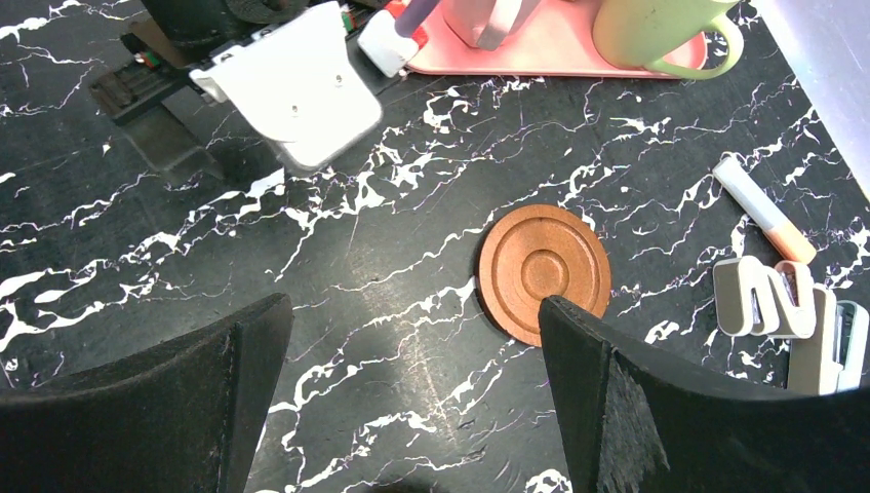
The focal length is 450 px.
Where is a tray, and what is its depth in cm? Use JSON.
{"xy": [548, 50], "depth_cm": 37.9}
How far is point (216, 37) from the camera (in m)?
0.195
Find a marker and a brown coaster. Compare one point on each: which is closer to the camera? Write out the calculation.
Marker: at (792, 245), depth: about 39.0 cm
Brown coaster: at (542, 252), depth: about 34.5 cm
Compare the depths: 34.5 < 39.0
Closer to the camera: brown coaster
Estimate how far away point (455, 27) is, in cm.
34.7
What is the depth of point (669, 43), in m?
0.348
